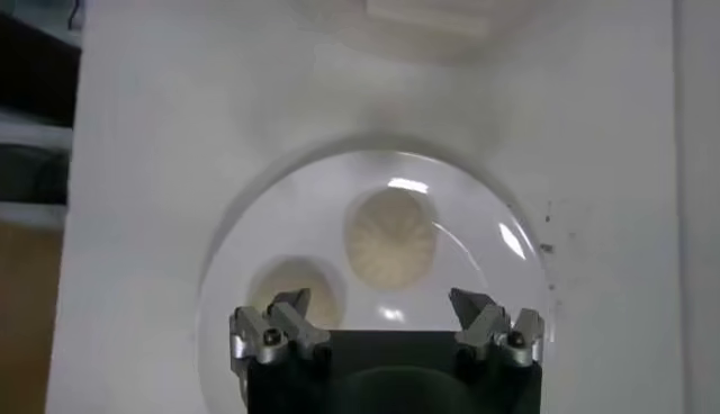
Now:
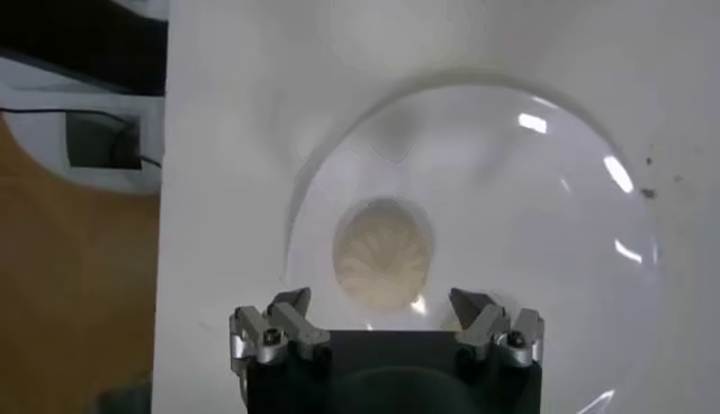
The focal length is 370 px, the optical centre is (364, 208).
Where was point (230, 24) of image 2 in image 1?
[133, 79]
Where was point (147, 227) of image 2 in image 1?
hidden
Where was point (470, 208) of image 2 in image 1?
[377, 266]
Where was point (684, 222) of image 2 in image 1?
[579, 275]
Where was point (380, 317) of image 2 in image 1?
hidden
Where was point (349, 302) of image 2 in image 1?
hidden
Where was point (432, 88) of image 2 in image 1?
[339, 147]
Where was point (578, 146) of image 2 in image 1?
[477, 207]
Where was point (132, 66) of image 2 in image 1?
[60, 98]
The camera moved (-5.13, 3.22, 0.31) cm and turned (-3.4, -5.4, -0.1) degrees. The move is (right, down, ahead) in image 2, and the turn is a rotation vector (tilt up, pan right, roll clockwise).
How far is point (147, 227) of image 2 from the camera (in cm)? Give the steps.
In image 1: hidden, so can't triangulate
Depth by eye ~ 85.6 cm
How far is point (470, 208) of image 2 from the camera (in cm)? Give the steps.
In image 1: (377, 266)
Lens distortion: small
Without the rotation = (377, 266) rotated by (3.4, 5.4, 0.1) degrees = (412, 244)
Parallax in x = 412 - 470 = -58 px
Pixels from centre = 412 - 364 = 48 px
Depth = (focal length * move right - pixels from centre * move ahead) / parallax = (370 * (-5.13) - 48 * 0.31) / (-58) = (-1898.1 - 14.88) / (-58) = -1912.98 / (-58) = 33.0 cm
